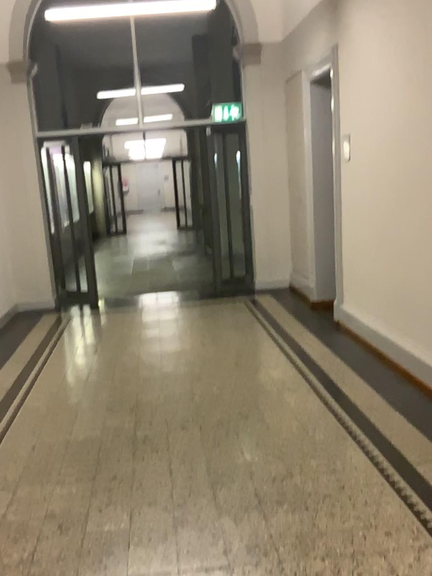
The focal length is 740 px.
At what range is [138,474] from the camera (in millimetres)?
3716

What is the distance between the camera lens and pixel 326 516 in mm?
3145

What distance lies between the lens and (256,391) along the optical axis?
497 cm

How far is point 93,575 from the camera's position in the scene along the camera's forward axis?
109 inches

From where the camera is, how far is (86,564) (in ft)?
9.35

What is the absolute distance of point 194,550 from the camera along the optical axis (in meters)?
2.91

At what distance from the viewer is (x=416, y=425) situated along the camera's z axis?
4124 millimetres

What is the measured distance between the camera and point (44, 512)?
3336mm

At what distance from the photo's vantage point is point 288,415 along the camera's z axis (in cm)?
447
